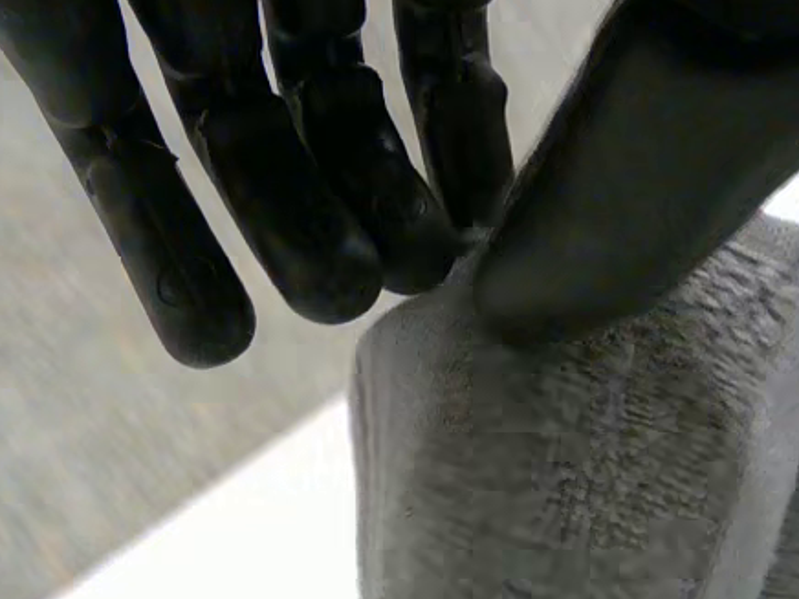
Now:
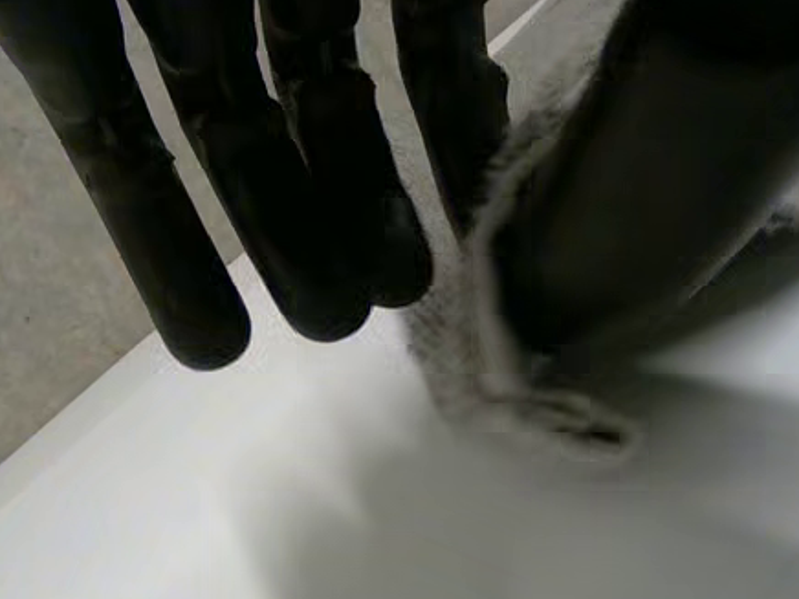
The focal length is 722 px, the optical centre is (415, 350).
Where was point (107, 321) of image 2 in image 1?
[197, 460]
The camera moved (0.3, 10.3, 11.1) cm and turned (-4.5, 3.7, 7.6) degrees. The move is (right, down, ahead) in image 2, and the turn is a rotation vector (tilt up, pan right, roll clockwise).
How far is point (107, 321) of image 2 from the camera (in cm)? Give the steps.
In image 1: (197, 460)
Lens distortion: small
Without the rotation = (197, 460) rotated by (4.5, -3.7, -7.6) degrees = (161, 436)
Shift in y = 436 - 321 = 115 px
Pixels from centre = 436 - 350 = 86 px
Depth = (focal length * move down - pixels from centre * move ahead) / shift = (722 * 10.3 - 86 * 11.1) / 115 = (7436.6 - 954.6) / 115 = 6482 / 115 = 56.4 cm
